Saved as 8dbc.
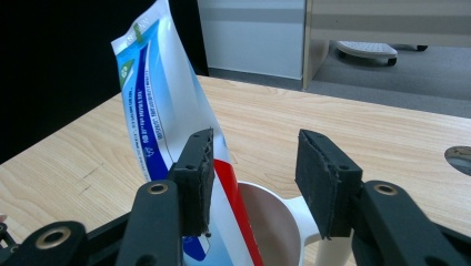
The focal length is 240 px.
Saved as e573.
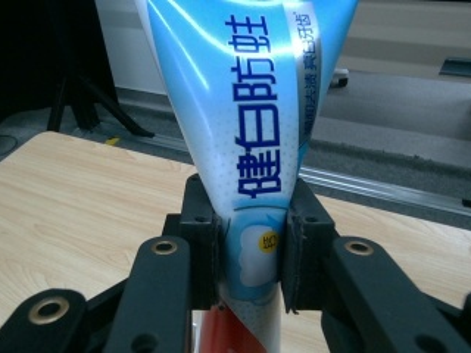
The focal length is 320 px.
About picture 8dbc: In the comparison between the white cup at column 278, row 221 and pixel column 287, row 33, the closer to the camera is the white cup at column 278, row 221.
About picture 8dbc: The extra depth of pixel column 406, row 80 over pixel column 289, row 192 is one hundred twenty-three centimetres.
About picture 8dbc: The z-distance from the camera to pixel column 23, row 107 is one hundred twelve centimetres.
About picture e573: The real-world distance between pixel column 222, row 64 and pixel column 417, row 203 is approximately one hundred thirty-eight centimetres.
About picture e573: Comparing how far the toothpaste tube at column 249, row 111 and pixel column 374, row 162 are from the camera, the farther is pixel column 374, row 162.
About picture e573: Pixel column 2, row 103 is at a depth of one hundred forty-two centimetres.
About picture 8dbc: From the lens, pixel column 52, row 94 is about one hundred twenty centimetres away.
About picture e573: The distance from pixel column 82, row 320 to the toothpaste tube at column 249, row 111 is five centimetres.
